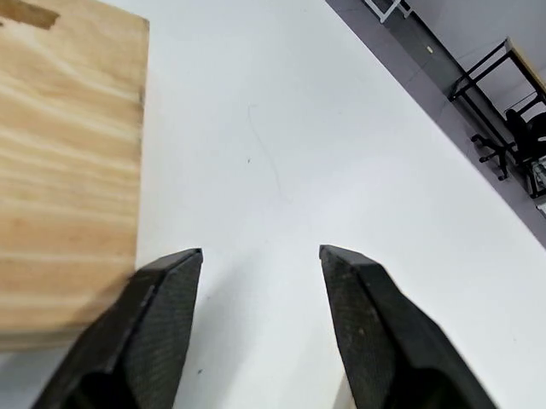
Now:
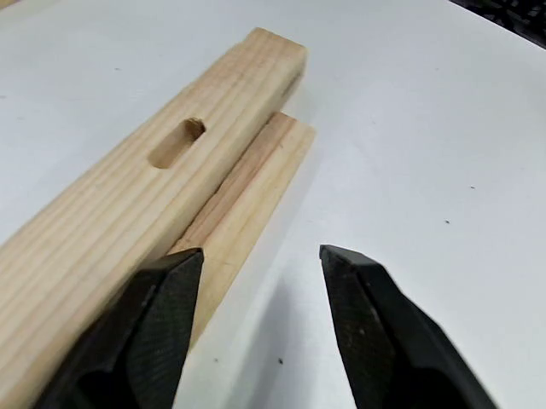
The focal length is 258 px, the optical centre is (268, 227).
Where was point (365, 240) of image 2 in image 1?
out of view
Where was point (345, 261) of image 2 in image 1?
on the gripper
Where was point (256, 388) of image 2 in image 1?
out of view
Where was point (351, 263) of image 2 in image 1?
on the gripper
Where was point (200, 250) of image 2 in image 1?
on the gripper
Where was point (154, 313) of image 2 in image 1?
on the gripper
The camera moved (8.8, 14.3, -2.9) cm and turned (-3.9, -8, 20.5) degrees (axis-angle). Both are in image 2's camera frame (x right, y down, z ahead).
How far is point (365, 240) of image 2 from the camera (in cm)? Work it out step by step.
Same point in image 1: out of view, so can't triangulate
Estimated depth ≈ 14.5 cm
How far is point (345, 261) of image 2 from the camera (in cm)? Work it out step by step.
Same point in image 1: it moves with the camera, so can't triangulate
Estimated depth ≈ 7.7 cm
